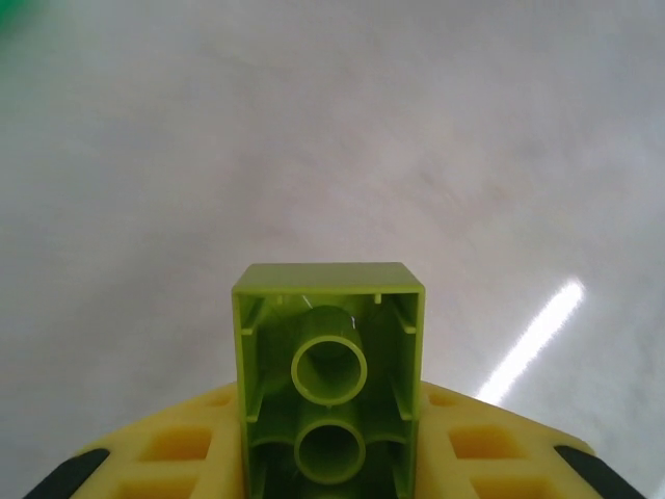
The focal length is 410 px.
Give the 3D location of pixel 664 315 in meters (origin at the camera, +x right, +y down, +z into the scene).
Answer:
(0.163, 0.031, 0.195)

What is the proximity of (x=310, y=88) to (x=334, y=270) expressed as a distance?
0.154m

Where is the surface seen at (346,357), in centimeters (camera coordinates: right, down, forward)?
(0.4, 2.0, 7.6)

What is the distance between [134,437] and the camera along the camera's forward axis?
0.217ft

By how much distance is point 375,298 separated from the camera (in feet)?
0.231

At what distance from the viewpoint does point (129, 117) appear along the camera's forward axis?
0.662 ft

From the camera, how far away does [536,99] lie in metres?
0.207

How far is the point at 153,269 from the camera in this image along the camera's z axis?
0.632 feet

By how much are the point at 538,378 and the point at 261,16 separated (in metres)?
0.226

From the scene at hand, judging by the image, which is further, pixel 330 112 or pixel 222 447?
pixel 330 112

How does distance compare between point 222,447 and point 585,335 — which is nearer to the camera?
point 222,447

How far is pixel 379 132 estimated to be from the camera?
203 mm

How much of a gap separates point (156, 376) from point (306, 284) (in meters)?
0.149

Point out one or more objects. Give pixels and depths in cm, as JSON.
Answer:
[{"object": "lime green brick", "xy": [328, 313], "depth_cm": 7.5}]

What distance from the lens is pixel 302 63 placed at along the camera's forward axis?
207 mm

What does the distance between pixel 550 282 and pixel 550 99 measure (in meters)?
0.094

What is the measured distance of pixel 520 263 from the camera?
196mm

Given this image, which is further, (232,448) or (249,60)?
(249,60)
